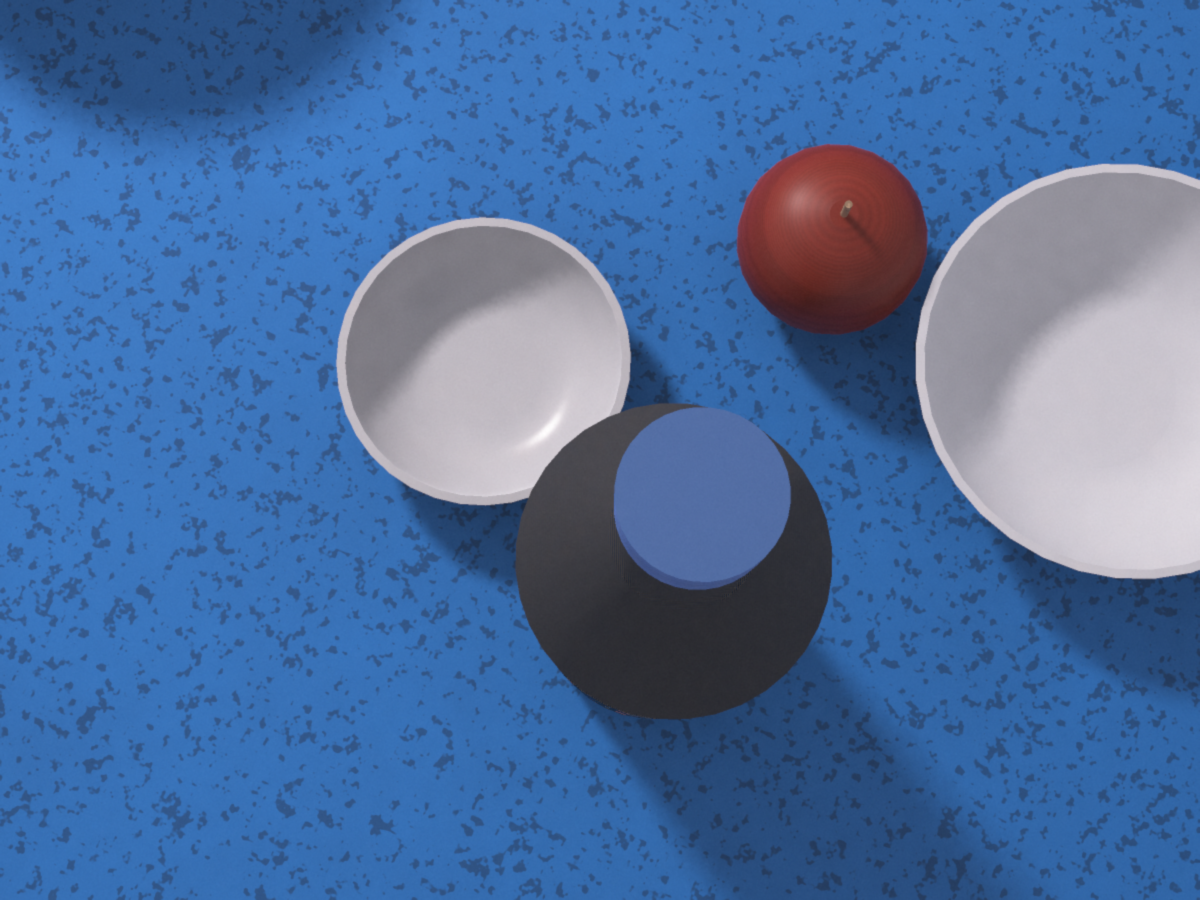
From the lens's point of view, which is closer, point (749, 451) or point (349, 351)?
point (749, 451)

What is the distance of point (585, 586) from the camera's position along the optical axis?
354mm

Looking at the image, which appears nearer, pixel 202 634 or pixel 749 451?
pixel 749 451

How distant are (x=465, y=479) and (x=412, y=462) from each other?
1.9cm

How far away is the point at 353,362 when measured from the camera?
1.860ft

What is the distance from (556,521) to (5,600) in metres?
0.289

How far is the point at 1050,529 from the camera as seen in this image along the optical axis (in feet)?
1.830

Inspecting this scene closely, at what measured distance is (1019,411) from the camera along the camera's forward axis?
1.907 ft

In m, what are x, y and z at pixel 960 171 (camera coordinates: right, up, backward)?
(0.133, 0.102, -0.600)

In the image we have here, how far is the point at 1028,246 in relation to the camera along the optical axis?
577 mm

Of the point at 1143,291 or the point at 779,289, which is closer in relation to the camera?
the point at 779,289

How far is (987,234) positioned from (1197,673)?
0.170 meters

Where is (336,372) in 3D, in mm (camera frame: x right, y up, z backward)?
(-95, 28, -588)

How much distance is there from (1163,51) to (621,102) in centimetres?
20.3

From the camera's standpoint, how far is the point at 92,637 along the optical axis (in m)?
0.573

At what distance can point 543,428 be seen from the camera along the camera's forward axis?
58.0 centimetres

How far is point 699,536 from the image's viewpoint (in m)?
0.276
